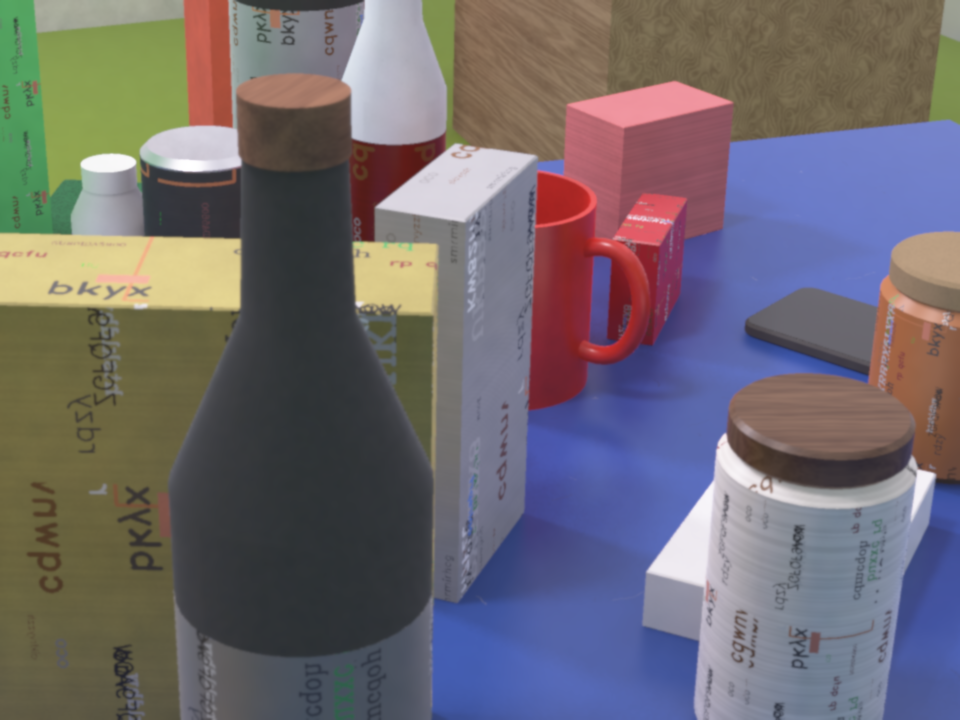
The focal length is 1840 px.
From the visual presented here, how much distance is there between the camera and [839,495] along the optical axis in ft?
2.145

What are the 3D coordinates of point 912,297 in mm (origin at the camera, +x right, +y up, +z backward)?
(209, 30, -890)

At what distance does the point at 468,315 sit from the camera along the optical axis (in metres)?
0.756

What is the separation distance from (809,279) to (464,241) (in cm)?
46.8

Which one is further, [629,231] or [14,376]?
[629,231]

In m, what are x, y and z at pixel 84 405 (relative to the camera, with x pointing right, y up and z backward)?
(-0.131, -0.015, -0.613)

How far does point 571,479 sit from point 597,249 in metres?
0.126

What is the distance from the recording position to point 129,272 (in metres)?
0.622

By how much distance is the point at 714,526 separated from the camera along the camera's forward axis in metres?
0.692

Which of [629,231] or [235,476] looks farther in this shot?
[629,231]

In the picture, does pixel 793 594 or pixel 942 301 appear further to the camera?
pixel 942 301

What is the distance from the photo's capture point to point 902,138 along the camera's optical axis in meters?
1.410

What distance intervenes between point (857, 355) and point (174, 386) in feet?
1.730

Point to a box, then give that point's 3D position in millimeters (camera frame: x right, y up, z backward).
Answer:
(475,343), at (-2, 7, -771)

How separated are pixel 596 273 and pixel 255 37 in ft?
0.837

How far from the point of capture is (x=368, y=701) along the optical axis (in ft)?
1.722

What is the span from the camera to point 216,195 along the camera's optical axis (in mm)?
968

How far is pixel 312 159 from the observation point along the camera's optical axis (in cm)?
47.4
